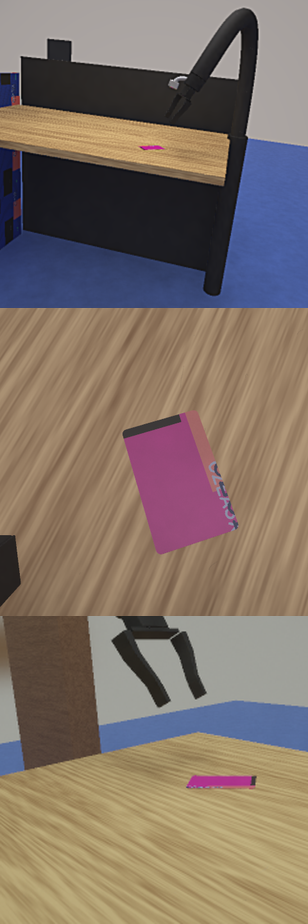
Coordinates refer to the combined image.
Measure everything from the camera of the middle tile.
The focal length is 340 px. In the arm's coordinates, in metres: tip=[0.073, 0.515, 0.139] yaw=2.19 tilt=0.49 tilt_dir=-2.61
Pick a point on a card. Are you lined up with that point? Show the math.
Card: pixel (179, 482)
Spot straight below the gripper: (170, 560)
Offset right in the picture ~ 0.005 m
Offset up in the picture ~ 0.049 m
Picture right, in the arm's axes = (cos(yaw), sin(yaw)) = (cos(2.19), sin(2.19)) = (-0.580, 0.814)
Picture up, in the arm's axes = (-sin(yaw), cos(yaw)) = (-0.814, -0.580)
Move = offset right * picture right + offset up * picture up = 0.005 * (-0.580, 0.814) + 0.049 * (-0.814, -0.580) = (-0.043, -0.024) m
New position = tip + move = (0.073, 0.515) + (-0.043, -0.024) = (0.030, 0.491) m
Distance to move = sqrt((-0.043)**2 + (-0.024)**2) = 0.049 m
Lined up (within 0.02 m)? 0.049 >= 0.02, so no
